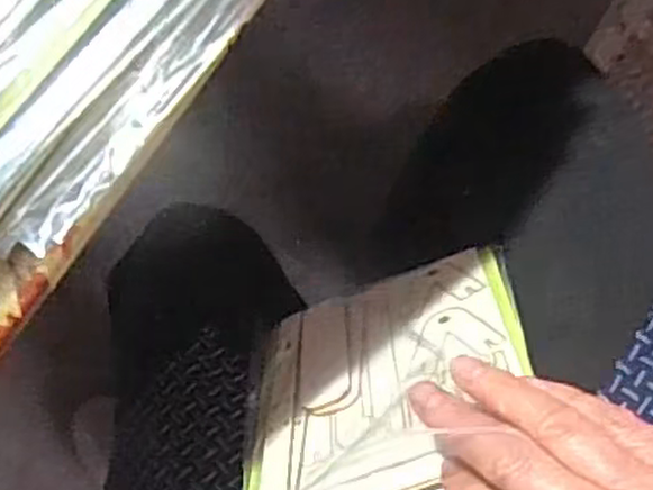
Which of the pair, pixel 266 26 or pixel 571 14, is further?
pixel 571 14

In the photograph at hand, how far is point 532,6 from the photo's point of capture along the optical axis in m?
1.101

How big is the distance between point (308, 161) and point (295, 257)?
0.119 m

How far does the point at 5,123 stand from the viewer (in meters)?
0.233

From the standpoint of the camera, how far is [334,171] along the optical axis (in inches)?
41.35

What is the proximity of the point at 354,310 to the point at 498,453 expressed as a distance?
0.197 metres

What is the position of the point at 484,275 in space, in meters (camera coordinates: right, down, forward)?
(0.084, 0.017, 0.459)

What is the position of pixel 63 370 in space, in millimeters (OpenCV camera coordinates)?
(-315, 149, 967)

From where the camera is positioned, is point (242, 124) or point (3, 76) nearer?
point (3, 76)

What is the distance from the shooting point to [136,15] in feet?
0.805

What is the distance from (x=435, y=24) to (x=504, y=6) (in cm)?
8.8

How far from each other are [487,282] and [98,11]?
27.3cm

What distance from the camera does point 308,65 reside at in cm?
101.8

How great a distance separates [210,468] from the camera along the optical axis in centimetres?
42.4

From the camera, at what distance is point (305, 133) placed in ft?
3.367

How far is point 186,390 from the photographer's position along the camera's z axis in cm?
45.8

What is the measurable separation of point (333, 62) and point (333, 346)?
64.1 centimetres

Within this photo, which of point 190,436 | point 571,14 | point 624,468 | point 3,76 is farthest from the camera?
point 571,14

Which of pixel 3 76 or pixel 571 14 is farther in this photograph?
pixel 571 14

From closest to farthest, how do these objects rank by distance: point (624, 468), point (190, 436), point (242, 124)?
point (624, 468)
point (190, 436)
point (242, 124)

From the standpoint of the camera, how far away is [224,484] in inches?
16.43

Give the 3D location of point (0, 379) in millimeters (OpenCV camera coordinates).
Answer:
(-383, 157, 940)

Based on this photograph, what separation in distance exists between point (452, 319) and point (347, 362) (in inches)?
2.27
